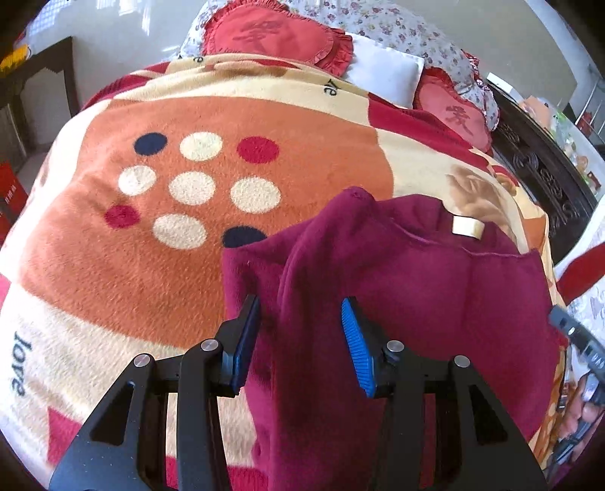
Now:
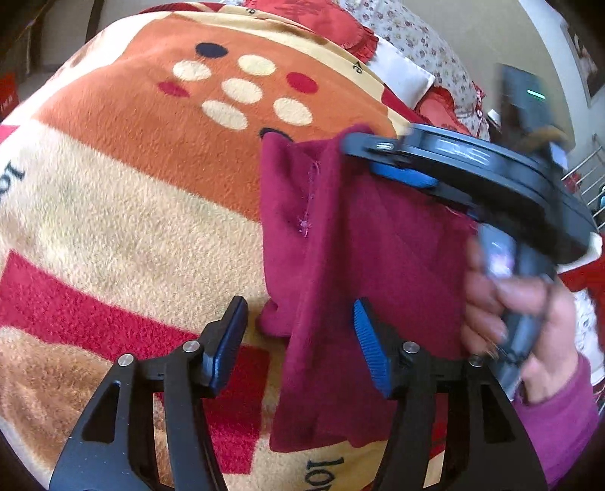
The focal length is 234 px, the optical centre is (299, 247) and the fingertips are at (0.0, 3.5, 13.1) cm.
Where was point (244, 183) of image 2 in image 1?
[214, 318]
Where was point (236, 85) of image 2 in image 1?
[185, 183]
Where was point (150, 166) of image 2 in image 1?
[122, 325]
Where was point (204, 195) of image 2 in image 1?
[178, 345]
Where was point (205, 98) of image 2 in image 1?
[155, 216]
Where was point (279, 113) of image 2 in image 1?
[239, 204]
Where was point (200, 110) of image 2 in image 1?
[152, 237]
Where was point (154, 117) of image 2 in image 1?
[109, 265]
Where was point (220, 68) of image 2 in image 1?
[164, 166]
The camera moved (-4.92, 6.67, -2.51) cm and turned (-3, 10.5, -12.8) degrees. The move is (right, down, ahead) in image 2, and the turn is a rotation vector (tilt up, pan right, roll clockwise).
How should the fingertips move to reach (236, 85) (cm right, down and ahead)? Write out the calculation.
Match in image 1: (185, 183)
Lens distortion: large, but it mostly cancels out here
With the camera's turn undone = (185, 183) rotated by (3, -10.5, 12.8) degrees = (145, 129)
Parallax in x = 145 − 236 = -91 px
Pixels from centre = 145 − 299 = -154 px
Depth = (focal length × move right − pixels from centre × move ahead) / parallax = (234 × (-4.92) − (-154) × (-2.51)) / (-91) = (-1151.28 − 386.54) / (-91) = -1537.82 / (-91) = 16.9 cm
Right of the camera ≈ -5.6 cm
Down from the camera ≈ -14.6 cm
From the fingertips = (right, down, depth) − fingertips = (-5.6, -14.6, 16.9) − (0.0, 3.5, 13.1) = (-5.6, -18.1, 3.8) cm
Would closing now pinch that exact spot? no
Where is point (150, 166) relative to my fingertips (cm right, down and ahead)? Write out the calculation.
Match in image 1: (122, 325)
Lens distortion: too large to triangulate
Estimated depth ≈ 11.6 cm
Right of the camera ≈ -9.1 cm
Down from the camera ≈ -5.0 cm
From the fingertips = (right, down, depth) − fingertips = (-9.1, -5.0, 11.6) − (0.0, 3.5, 13.1) = (-9.1, -8.5, -1.5) cm
Would closing now pinch that exact spot? no
